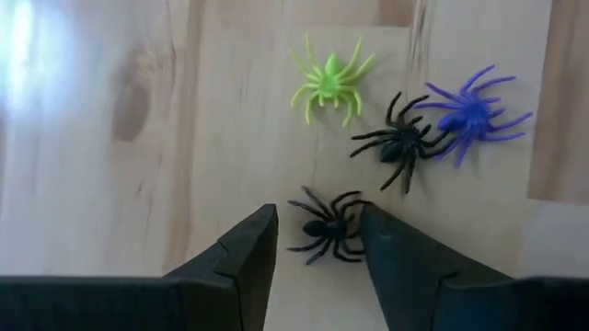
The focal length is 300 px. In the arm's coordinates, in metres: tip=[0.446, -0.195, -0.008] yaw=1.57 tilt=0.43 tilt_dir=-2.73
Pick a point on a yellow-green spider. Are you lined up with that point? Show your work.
Yellow-green spider: at (330, 84)
Where the gripper would land: (324, 219)
Offset right in the image ≈ 0.003 m
Offset up in the image ≈ 0.050 m
Image right, in the arm's axes = (cos(yaw), sin(yaw)) = (cos(1.57), sin(1.57)) = (0.001, 1.000)
Image up, in the arm's axes = (-sin(yaw), cos(yaw)) = (-1.000, 0.001)
Move = offset right × image right + offset up × image up = 0.003 × (0.001, 1.000) + 0.050 × (-1.000, 0.001) = (-0.050, 0.003) m
New position = tip + move = (0.446, -0.195) + (-0.050, 0.003) = (0.396, -0.192) m
Length of the move = √((-0.050)² + 0.003²) = 0.050 m
Lined up (within 0.02 m)? 0.050 ≥ 0.02, so no
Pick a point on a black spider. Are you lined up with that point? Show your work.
Black spider: at (327, 226)
Where the gripper would land: (324, 219)
Offset right in the image ≈ 0.001 m
Offset up in the image ≈ -0.002 m
Image right, in the arm's axes = (cos(yaw), sin(yaw)) = (cos(1.57), sin(1.57)) = (0.001, 1.000)
Image up, in the arm's axes = (-sin(yaw), cos(yaw)) = (-1.000, 0.001)
Move = offset right × image right + offset up × image up = 0.001 × (0.001, 1.000) + (-0.002) × (-1.000, 0.001) = (0.002, 0.001) m
New position = tip + move = (0.446, -0.195) + (0.002, 0.001) = (0.448, -0.194) m
Length of the move = √(0.002² + 0.001²) = 0.002 m
Lined up (within 0.02 m)? 0.002 < 0.02, so yes
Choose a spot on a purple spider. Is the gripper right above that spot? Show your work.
Purple spider: at (469, 113)
Where the gripper would land: (324, 219)
Offset right in the image ≈ 0.050 m
Offset up in the image ≈ 0.038 m
Image right, in the arm's axes = (cos(yaw), sin(yaw)) = (cos(1.57), sin(1.57)) = (0.001, 1.000)
Image up, in the arm's axes = (-sin(yaw), cos(yaw)) = (-1.000, 0.001)
Move = offset right × image right + offset up × image up = 0.050 × (0.001, 1.000) + 0.038 × (-1.000, 0.001) = (-0.038, 0.050) m
New position = tip + move = (0.446, -0.195) + (-0.038, 0.050) = (0.408, -0.145) m
Length of the move = √((-0.038)² + 0.050²) = 0.063 m
Lined up (within 0.02 m)? 0.063 ≥ 0.02, so no
